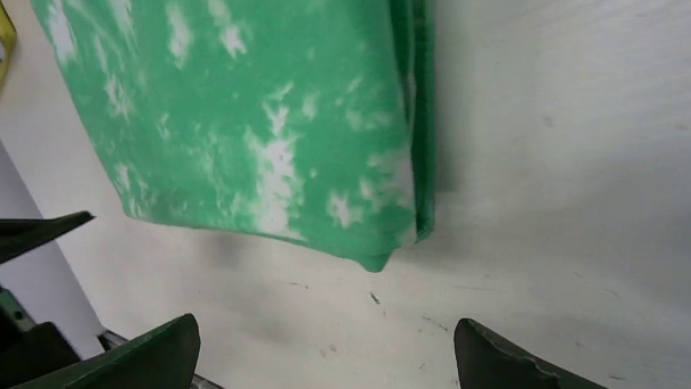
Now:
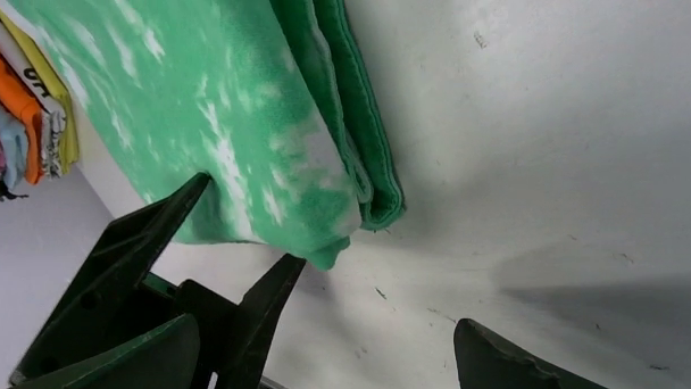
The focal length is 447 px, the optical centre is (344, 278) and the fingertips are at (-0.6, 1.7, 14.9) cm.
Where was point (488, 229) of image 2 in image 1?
[506, 258]
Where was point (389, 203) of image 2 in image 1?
[422, 224]
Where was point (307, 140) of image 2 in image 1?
[398, 164]
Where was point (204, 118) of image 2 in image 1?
[264, 117]
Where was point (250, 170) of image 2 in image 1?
[315, 174]
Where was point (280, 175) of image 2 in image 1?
[368, 187]
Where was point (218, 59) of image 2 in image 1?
[322, 77]
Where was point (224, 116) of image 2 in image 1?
[298, 122]
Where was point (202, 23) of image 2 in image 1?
[319, 44]
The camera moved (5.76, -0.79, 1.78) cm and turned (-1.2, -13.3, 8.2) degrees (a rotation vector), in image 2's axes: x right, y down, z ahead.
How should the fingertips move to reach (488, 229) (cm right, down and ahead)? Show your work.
Same point in image 1: (506, 258)
Lens distortion: small
With the camera's turn undone = (506, 258) rotated by (1.2, 13.3, -8.2) degrees = (631, 212)
Shift in x = 631 - 488 = 143 px
Pixels from centre = 631 - 344 = 287 px
Depth = (focal length * move right - pixels from centre * move ahead) / shift = (447 * 5.76 - 287 * 1.78) / 143 = (2574.72 - 510.86) / 143 = 2063.86 / 143 = 14.4 cm
Right of the camera = (x - centre x) * depth / focal length = (488 - 344) * 14.4 / 447 = 4.6 cm
Down from the camera = (y - centre y) * depth / focal length = (229 - 278) * 14.4 / 447 = -1.6 cm
Offset = (right, down, depth) - fingertips = (4.6, -1.6, 14.4) - (-0.6, 1.7, 14.9) = (5.2, -3.3, -0.5) cm
Between the fingers? no
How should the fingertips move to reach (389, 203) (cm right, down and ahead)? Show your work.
Same point in image 1: (422, 224)
Lens distortion: small
With the camera's turn undone = (422, 224) rotated by (1.2, 13.3, -8.2) degrees = (525, 191)
Shift in x = 525 - 389 = 136 px
Pixels from centre = 525 - 344 = 181 px
Depth = (focal length * move right - pixels from centre * move ahead) / shift = (447 * 5.76 - 181 * 1.78) / 136 = (2574.72 - 322.18) / 136 = 2252.54 / 136 = 16.6 cm
Right of the camera = (x - centre x) * depth / focal length = (389 - 344) * 16.6 / 447 = 1.7 cm
Down from the camera = (y - centre y) * depth / focal length = (203 - 278) * 16.6 / 447 = -2.8 cm
Offset = (right, down, depth) - fingertips = (1.7, -2.8, 16.6) - (-0.6, 1.7, 14.9) = (2.3, -4.5, 1.7) cm
Between the fingers? no
